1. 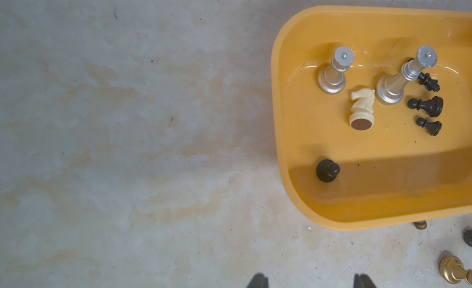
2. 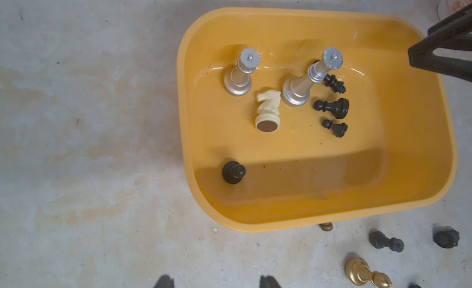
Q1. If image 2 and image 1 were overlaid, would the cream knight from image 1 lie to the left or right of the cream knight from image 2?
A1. right

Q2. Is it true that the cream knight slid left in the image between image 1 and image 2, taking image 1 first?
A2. yes

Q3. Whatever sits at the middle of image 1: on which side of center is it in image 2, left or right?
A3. left

